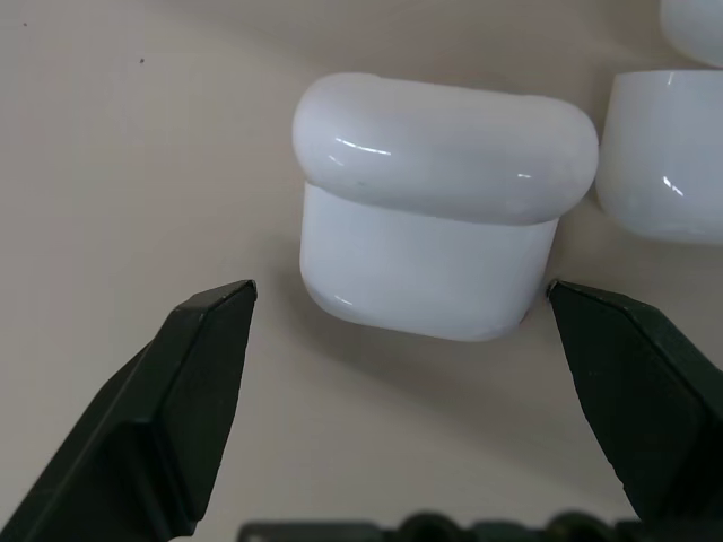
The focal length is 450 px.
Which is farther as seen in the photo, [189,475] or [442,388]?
[442,388]

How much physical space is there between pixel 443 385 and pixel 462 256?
0.108ft

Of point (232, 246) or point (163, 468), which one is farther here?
point (232, 246)

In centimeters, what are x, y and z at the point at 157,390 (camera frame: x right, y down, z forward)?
(-2.8, 1.6, 6.1)

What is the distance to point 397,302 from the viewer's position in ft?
0.286

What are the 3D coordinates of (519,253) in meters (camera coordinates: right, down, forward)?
(0.029, -0.003, 0.081)

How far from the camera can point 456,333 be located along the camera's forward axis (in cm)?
8.8

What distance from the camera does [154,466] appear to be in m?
0.061

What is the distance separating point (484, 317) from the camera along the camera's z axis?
0.282ft

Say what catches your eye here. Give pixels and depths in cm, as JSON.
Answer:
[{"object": "glossy white rounded plastic case", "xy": [436, 209], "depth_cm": 7.3}]

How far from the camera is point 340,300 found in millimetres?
90

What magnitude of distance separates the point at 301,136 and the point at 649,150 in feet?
0.188

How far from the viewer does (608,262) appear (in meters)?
0.093

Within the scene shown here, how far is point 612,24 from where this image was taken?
0.082 m

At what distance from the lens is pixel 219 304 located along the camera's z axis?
0.272ft

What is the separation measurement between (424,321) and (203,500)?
0.049m

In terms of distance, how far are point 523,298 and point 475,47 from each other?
5.0 cm

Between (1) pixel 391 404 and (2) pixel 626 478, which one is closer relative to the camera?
(2) pixel 626 478
